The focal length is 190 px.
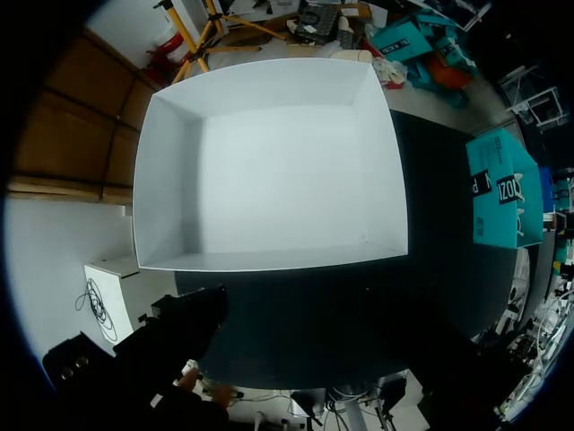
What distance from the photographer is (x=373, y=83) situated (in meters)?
0.216

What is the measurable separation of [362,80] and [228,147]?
285 mm

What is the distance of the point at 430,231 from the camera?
34.3 centimetres

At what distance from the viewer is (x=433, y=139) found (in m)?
0.342

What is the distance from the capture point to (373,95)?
0.229 m

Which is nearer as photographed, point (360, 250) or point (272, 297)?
point (360, 250)

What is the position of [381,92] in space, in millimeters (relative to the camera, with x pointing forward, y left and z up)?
(203, -126, 182)

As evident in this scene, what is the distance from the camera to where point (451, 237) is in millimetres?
343

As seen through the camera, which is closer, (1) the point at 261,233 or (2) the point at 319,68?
(2) the point at 319,68

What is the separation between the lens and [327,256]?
266mm

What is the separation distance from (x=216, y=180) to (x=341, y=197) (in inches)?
9.51

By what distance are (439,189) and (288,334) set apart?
1.552 ft

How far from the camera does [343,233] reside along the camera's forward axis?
0.344m

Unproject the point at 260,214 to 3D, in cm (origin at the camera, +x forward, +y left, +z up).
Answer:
(34.4, 6.0, 1.2)

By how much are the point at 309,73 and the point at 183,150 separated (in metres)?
0.294

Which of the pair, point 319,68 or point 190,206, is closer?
point 319,68

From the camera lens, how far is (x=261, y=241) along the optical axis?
344 millimetres
